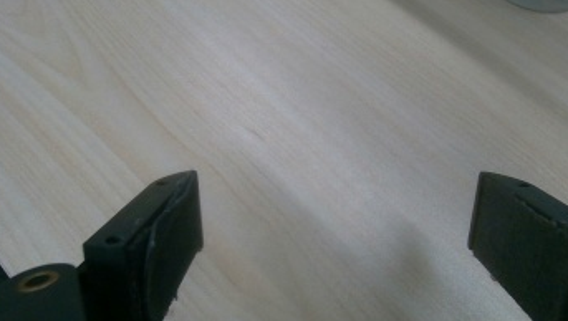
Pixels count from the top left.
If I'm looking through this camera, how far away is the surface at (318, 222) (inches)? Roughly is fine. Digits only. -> 5
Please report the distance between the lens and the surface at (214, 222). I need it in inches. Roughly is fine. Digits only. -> 5
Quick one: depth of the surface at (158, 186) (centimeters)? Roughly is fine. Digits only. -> 9
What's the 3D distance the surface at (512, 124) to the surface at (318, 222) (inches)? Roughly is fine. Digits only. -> 3
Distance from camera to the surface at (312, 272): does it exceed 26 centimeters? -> No
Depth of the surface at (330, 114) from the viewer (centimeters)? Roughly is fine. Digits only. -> 14
